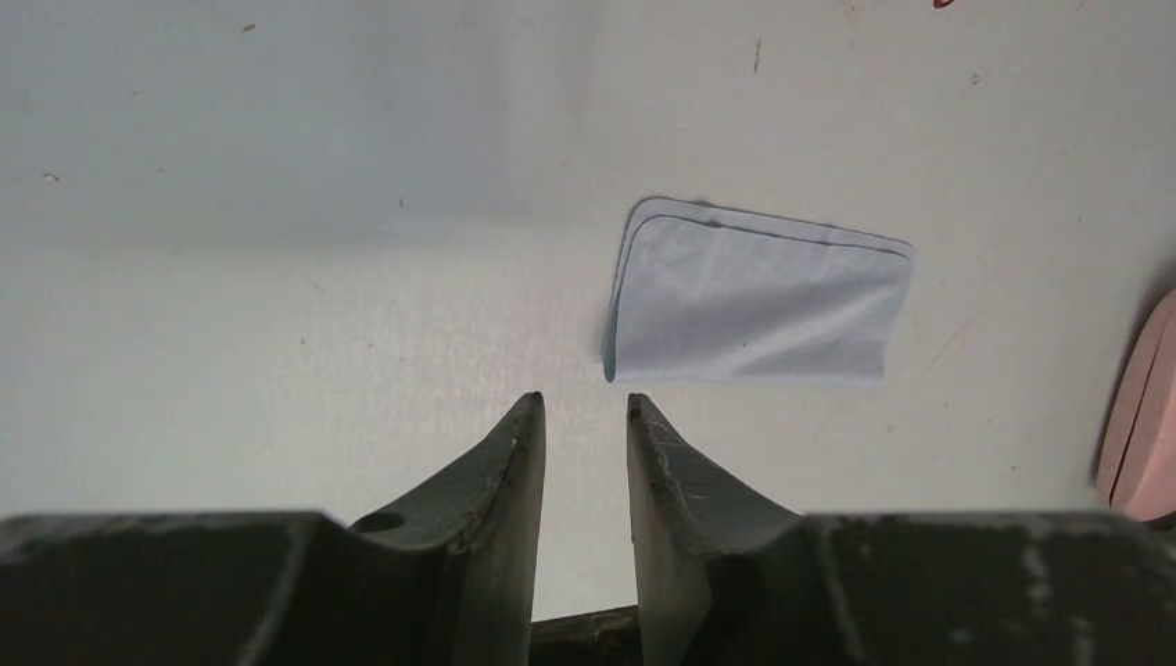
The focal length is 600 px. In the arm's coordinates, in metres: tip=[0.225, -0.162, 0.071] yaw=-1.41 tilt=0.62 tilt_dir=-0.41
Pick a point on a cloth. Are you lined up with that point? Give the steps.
Cloth: pixel (757, 297)
Spot straight below the gripper: (518, 324)
Gap right in the image ~ 0.097 m
Gap up in the image ~ -0.002 m
Image right, in the arm's axes = (cos(yaw), sin(yaw)) = (cos(-1.41), sin(-1.41)) = (0.160, -0.987)
Image up, in the arm's axes = (-sin(yaw), cos(yaw)) = (0.987, 0.160)
Move = gap right * image right + gap up * image up = 0.097 * (0.160, -0.987) + (-0.002) * (0.987, 0.160) = (0.014, -0.096) m
New position = tip + move = (0.225, -0.162) + (0.014, -0.096) = (0.239, -0.258) m
Length of the move = sqrt(0.014**2 + (-0.096)**2) = 0.097 m
Lined up (within 0.02 m)? 0.097 >= 0.02, so no
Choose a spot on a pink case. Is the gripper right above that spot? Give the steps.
Pink case: pixel (1137, 465)
Spot straight below the gripper: (518, 324)
Gap right in the image ~ 0.367 m
Gap up in the image ~ -0.131 m
Image right, in the arm's axes = (cos(yaw), sin(yaw)) = (cos(-1.41), sin(-1.41)) = (0.160, -0.987)
Image up, in the arm's axes = (-sin(yaw), cos(yaw)) = (0.987, 0.160)
Move = gap right * image right + gap up * image up = 0.367 * (0.160, -0.987) + (-0.131) * (0.987, 0.160) = (-0.071, -0.383) m
New position = tip + move = (0.225, -0.162) + (-0.071, -0.383) = (0.154, -0.545) m
Length of the move = sqrt((-0.071)**2 + (-0.383)**2) = 0.390 m
Lined up (within 0.02 m)? 0.390 >= 0.02, so no
